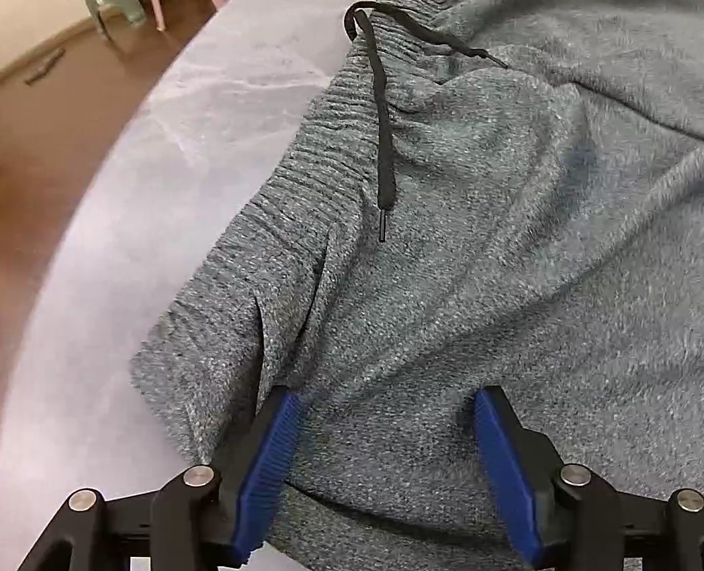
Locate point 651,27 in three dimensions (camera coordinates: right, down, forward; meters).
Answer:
(0.184, -0.167, 0.173)

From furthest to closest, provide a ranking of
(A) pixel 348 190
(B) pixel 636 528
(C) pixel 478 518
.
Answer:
(A) pixel 348 190 → (C) pixel 478 518 → (B) pixel 636 528

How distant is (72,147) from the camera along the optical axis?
52.23 inches

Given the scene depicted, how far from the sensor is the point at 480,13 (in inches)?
7.28

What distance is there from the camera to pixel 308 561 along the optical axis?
111mm

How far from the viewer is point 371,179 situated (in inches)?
5.80

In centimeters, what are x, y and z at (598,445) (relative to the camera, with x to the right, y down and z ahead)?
(7.5, 4.9, 10.5)

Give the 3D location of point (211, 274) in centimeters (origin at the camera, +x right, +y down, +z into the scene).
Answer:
(-4.8, -0.4, 13.7)

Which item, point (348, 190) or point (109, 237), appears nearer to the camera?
point (348, 190)

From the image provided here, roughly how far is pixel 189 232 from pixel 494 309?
0.491ft

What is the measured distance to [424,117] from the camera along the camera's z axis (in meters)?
0.160

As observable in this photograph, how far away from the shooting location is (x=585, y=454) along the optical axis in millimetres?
105

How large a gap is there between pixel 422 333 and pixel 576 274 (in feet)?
0.180

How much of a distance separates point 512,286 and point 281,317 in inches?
2.85

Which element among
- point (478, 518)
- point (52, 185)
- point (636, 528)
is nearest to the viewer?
point (636, 528)

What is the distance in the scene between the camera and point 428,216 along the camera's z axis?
0.142m

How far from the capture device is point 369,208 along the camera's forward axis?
0.474 ft

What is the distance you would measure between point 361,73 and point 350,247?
0.087m

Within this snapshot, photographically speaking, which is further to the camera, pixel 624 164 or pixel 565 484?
pixel 624 164

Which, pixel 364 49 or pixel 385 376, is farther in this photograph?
pixel 364 49

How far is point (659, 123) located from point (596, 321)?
11.2 centimetres

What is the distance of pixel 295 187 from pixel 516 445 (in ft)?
0.369

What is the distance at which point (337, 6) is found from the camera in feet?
0.894
